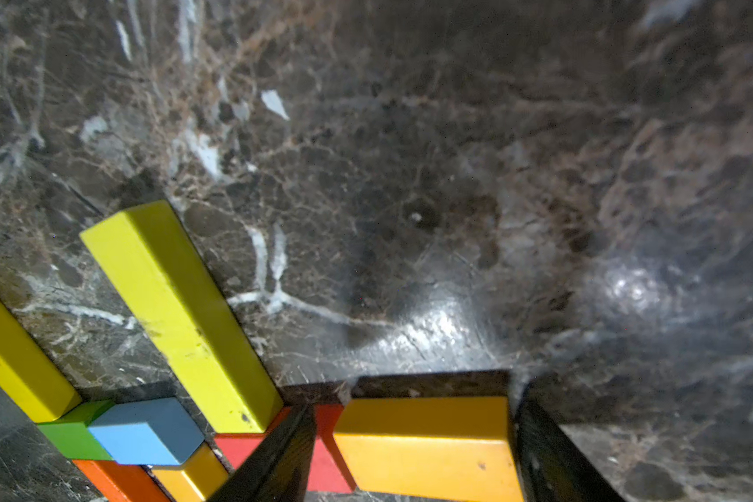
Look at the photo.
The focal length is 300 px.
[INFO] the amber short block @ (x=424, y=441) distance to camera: 9.1 centimetres
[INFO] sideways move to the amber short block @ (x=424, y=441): right by 0.3 centimetres
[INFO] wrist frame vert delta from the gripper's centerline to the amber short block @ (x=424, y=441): down by 0.3 centimetres
